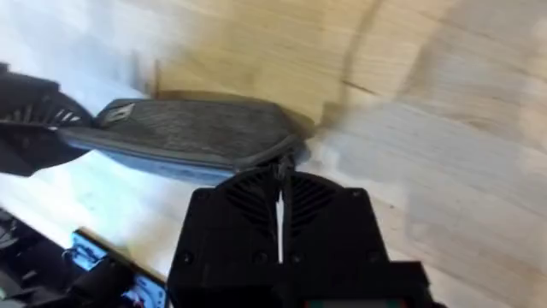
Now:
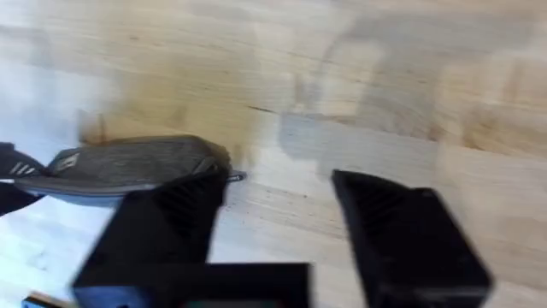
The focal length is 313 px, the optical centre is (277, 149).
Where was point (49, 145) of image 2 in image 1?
[100, 86]
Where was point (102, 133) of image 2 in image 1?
[157, 82]
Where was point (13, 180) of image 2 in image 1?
[55, 128]
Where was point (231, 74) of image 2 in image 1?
[327, 32]
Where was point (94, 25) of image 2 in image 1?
out of view
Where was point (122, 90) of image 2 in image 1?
[185, 34]
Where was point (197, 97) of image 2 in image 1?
[275, 57]
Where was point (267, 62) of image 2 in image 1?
[384, 23]
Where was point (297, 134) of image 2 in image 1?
[402, 129]
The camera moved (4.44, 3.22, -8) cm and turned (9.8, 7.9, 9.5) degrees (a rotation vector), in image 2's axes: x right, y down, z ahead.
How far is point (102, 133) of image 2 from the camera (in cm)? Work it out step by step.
Match in image 1: (157, 82)
Lens distortion: small
Corrected for the turn = (157, 82) rotated by (-9.8, -7.9, -9.5) degrees = (101, 159)
Parallax in y = 159 − 133 = 26 px
Pixels from centre = 159 − 149 = 10 px
Depth = (focal length × move down − pixels from centre × move ahead) / parallax = (313 × 3.22 − 10 × (-8)) / 26 = (1007.86 − (-80)) / 26 = 1087.86 / 26 = 41.8 cm
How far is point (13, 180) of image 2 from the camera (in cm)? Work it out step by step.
Match in image 1: (55, 128)
Lens distortion: small
Corrected for the turn = (55, 128) rotated by (-9.8, -7.9, -9.5) degrees = (-17, 228)
Parallax in y = 228 − 180 = 48 px
Pixels from centre = 228 − 149 = 79 px
Depth = (focal length × move down − pixels from centre × move ahead) / parallax = (313 × 3.22 − 79 × (-8)) / 48 = (1007.86 − (-632)) / 48 = 1639.86 / 48 = 34.2 cm
